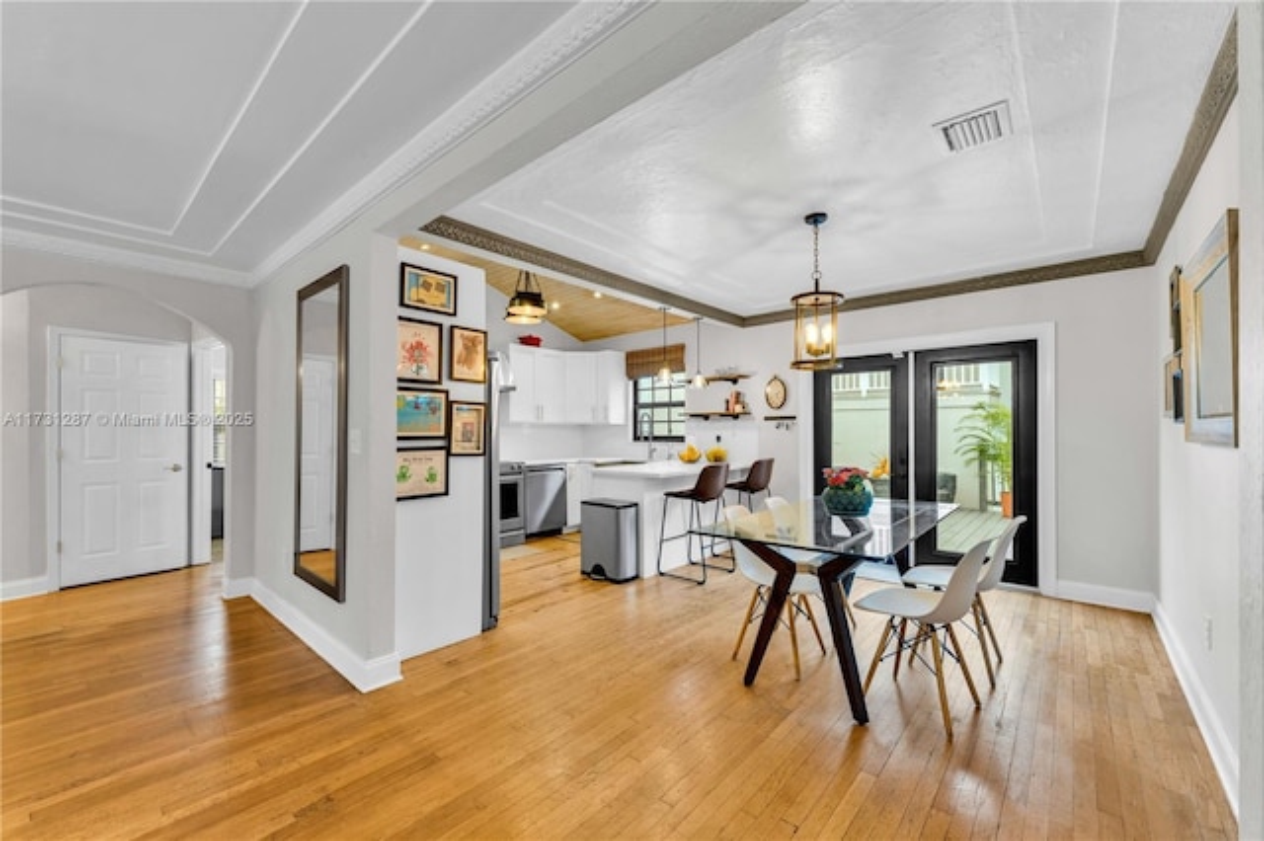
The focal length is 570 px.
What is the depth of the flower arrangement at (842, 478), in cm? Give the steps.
Edge pixels: (822, 477), (869, 477)
Physical size ~ 26.6 cm
Apparent size = 869 - 822 = 47 px
Distance from the camera = focal length * physical size / apparent size = 570 * 26.6 / 47 = 322.6 cm
